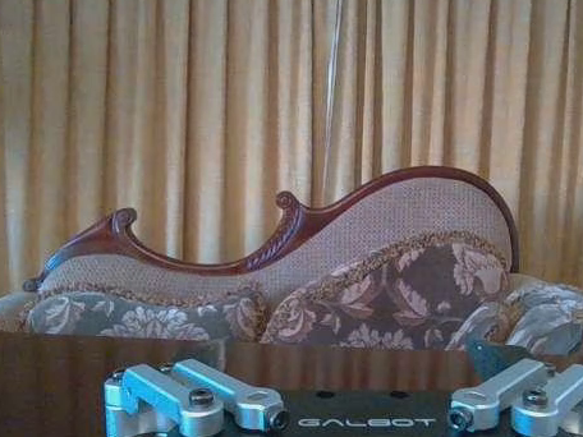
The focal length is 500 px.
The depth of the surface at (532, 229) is 2.21 m.
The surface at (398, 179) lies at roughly 1.71 m from the camera.
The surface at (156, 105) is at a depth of 2.27 m.
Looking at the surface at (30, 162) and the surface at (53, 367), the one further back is the surface at (30, 162).
